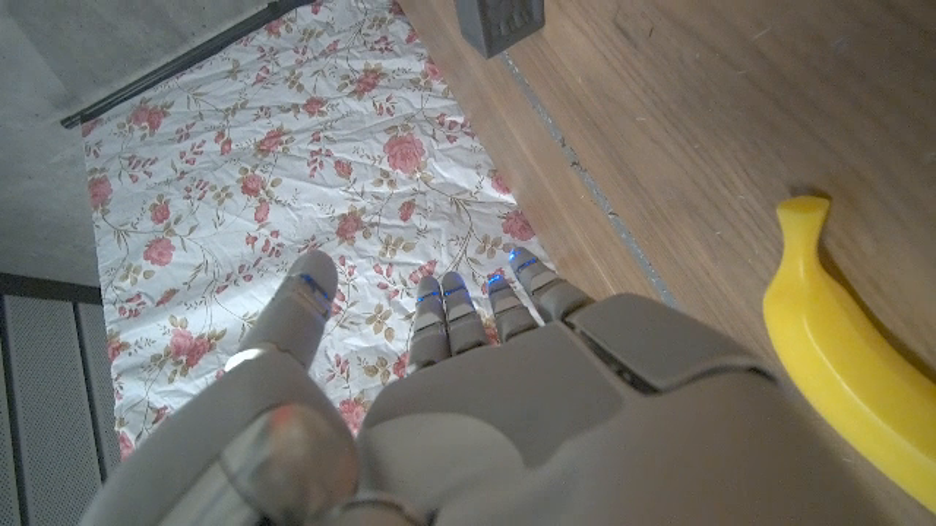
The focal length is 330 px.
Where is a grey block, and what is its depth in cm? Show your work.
Position in the image: (499, 22)
Opposite edges: (461, 29), (537, 29)
Size in the image = 537 - 461 = 76 px
Physical size ≈ 6.2 cm
Depth = focal length * physical size / size in the image = 330 * 6.2 / 76 = 26.9 cm
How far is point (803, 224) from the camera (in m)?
0.14
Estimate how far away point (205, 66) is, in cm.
80.9
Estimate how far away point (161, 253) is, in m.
0.67
